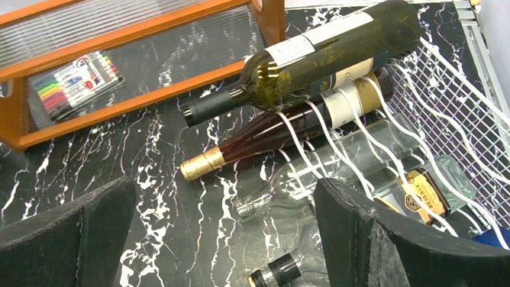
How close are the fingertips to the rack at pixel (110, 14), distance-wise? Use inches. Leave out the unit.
17.4

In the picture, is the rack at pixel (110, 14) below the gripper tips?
no

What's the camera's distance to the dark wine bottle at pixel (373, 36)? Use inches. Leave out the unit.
14.5

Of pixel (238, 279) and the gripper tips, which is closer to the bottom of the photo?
pixel (238, 279)

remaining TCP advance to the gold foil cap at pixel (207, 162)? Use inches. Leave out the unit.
7.9

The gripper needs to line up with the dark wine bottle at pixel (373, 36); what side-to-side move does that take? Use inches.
right 6.2

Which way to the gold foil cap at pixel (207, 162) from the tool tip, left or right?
left

